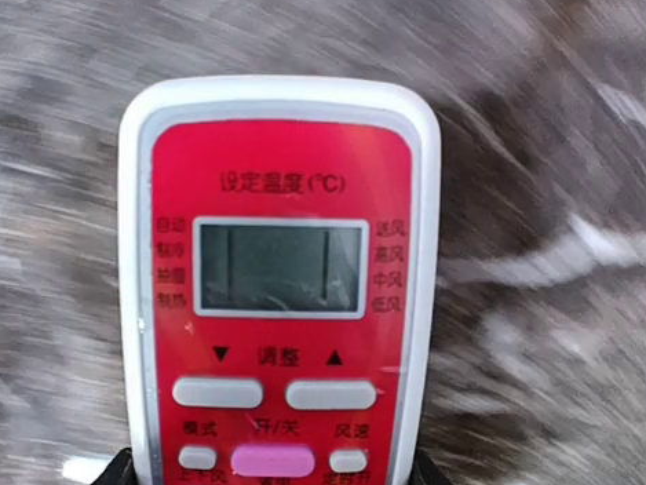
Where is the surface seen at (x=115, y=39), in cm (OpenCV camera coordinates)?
(-8.8, -8.8, 17.7)

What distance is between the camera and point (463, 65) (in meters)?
0.145

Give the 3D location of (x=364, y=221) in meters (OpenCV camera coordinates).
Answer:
(0.007, -0.003, 0.076)

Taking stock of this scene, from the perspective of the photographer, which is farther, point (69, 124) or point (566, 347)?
point (69, 124)

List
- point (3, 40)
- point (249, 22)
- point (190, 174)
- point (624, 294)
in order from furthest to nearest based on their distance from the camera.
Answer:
1. point (3, 40)
2. point (249, 22)
3. point (624, 294)
4. point (190, 174)

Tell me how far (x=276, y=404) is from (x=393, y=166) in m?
0.045

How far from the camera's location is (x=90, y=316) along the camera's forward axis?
174 millimetres

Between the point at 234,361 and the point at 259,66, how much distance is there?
11.9 cm

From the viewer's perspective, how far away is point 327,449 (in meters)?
0.080

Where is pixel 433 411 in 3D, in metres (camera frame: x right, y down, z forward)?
(0.036, 0.054, 0.144)

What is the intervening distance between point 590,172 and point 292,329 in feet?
0.374

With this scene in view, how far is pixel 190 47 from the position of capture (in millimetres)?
168

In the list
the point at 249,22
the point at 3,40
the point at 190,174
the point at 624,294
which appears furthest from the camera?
the point at 3,40

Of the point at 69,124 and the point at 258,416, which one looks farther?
the point at 69,124

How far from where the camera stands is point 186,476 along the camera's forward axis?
7.8cm

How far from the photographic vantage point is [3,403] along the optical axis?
0.612ft

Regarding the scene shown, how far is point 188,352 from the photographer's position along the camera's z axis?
0.075 meters

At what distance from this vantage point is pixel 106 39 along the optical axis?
0.178 metres

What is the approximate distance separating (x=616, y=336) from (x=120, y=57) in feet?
0.703

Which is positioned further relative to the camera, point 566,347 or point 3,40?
point 3,40

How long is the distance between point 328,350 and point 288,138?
35mm

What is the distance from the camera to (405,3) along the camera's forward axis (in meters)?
0.149

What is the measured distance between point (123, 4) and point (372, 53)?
11.4cm
